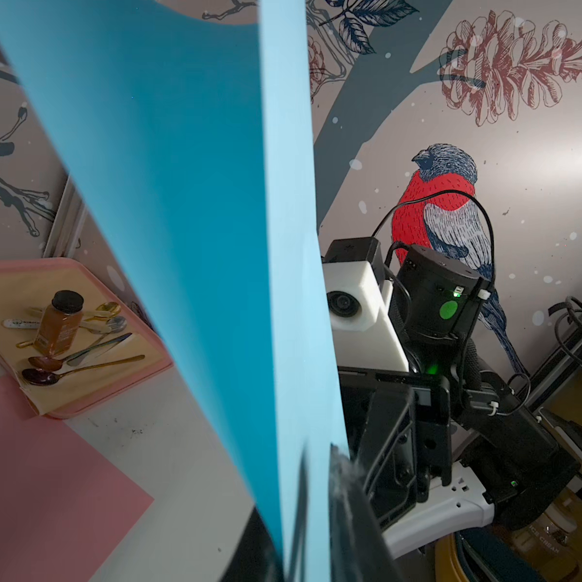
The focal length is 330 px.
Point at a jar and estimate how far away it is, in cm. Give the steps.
Pixel: (59, 324)
Opposite edges: (49, 356), (71, 291)
Size in pixels = sqrt((71 - 49)^2 + (356 - 291)^2) = 69 px
True size: about 11.1 cm
Depth = focal length * true size / size in pixels = 330 * 11.1 / 69 = 53.1 cm
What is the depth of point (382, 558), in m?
0.06
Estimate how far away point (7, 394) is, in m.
0.49
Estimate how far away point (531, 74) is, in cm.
54.3
